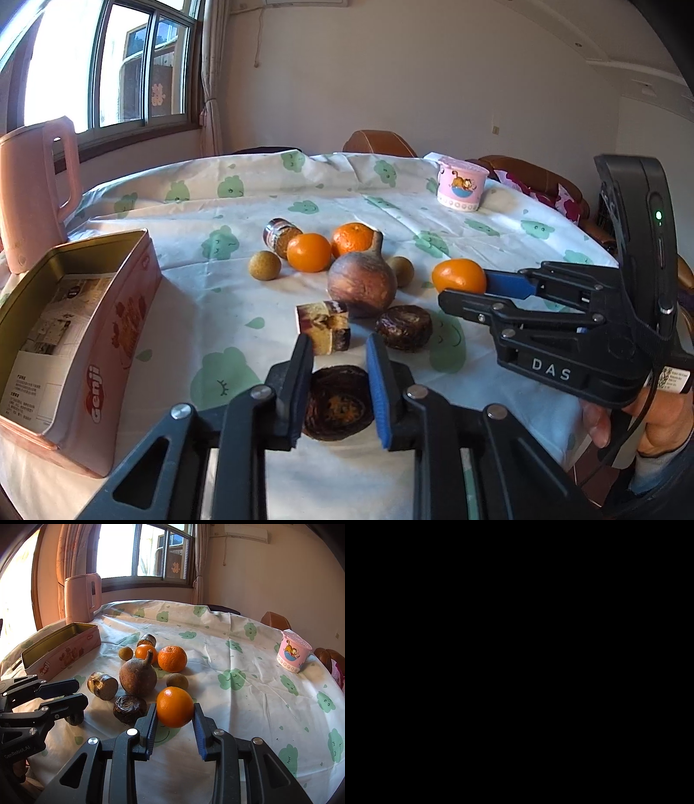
Q: Please report the distance between the lens and the pink kettle @ (83, 596). Answer in cm. Digits only.
A: 36.5
Q: Please report the distance between the lens and the small brown roll @ (147, 640). Answer in cm. Digits only.
A: 23.2
Q: Please report the distance between the lens and the brown pear-shaped fruit @ (138, 678). Answer in cm. Digits only.
A: 14.4
Q: Please report the distance between the lens and point (189, 714). Answer in cm. Digits only.
A: 10.3
Q: Please report the distance between the lens and point (204, 599). Answer in cm. Digits only.
A: 220.6
Q: Please report the distance between the lens and point (208, 584). Answer in cm. Digits only.
A: 209.0
Q: What depth does the camera see point (90, 771) at? Answer in cm. Digits only.
A: 4.1
